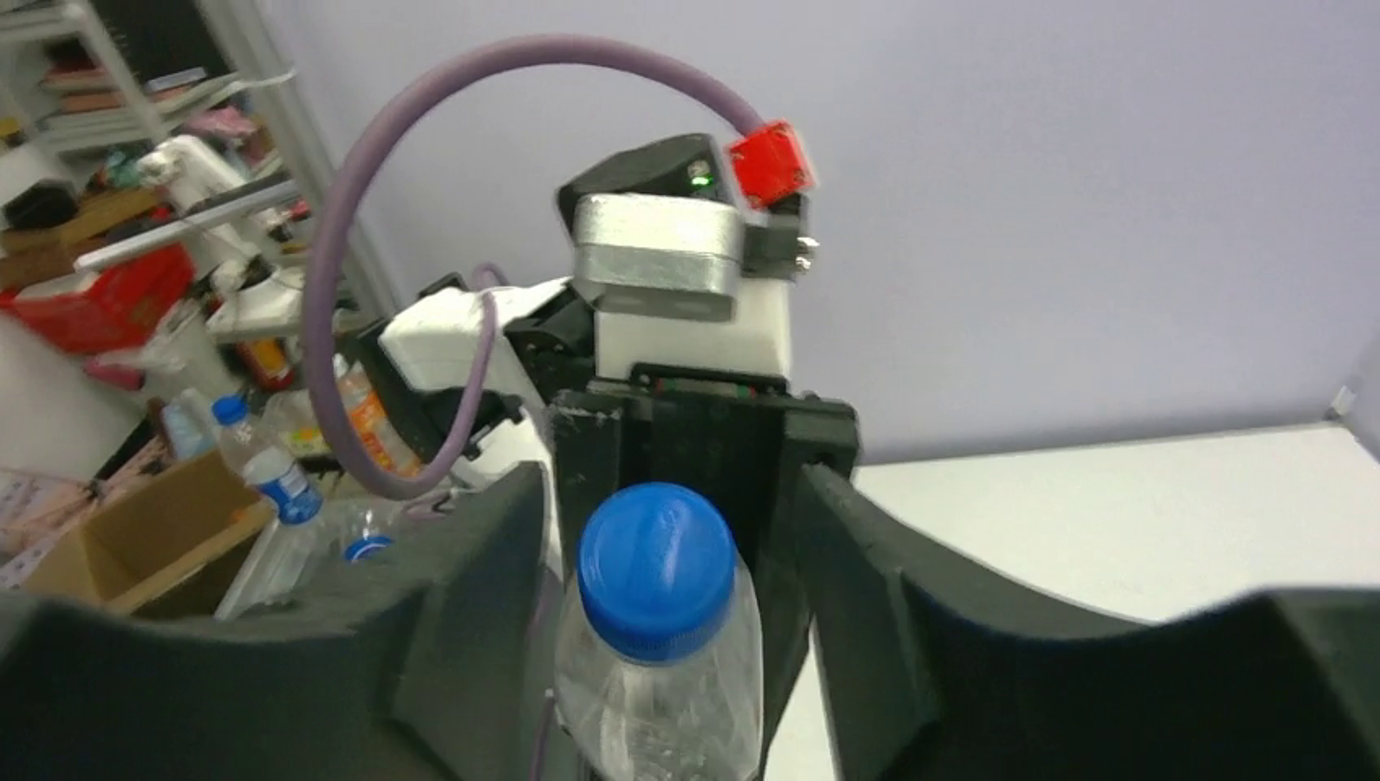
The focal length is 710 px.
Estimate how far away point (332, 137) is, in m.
0.626
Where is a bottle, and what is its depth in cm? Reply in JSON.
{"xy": [658, 641], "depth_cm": 12.5}
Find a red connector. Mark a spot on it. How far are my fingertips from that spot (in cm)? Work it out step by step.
Where the fingertips would meet: at (670, 476), depth ≈ 14.9 cm
Red connector: at (773, 174), depth ≈ 18.1 cm
Ahead = object depth - fingertip depth = 18.1 - 14.9 = 3.2 cm
Right of the fingertips ≈ 2.6 cm
Down from the fingertips ≈ -7.3 cm
Total distance = √(ahead² + right² + down²) = √(3.2² + 2.6² + (-7.3)²) = 8.4 cm
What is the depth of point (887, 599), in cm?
7.9
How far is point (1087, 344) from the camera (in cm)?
75.0
